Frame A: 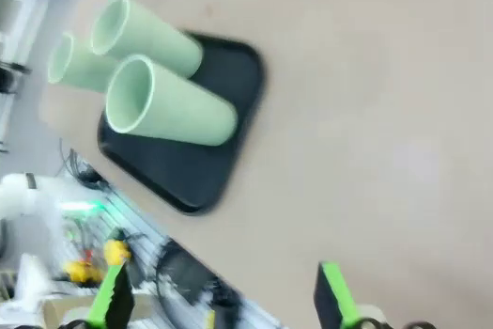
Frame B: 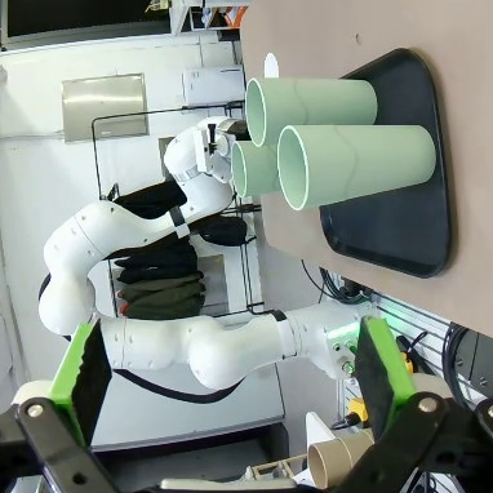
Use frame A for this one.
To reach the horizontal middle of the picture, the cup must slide right.
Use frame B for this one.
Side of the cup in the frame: right.
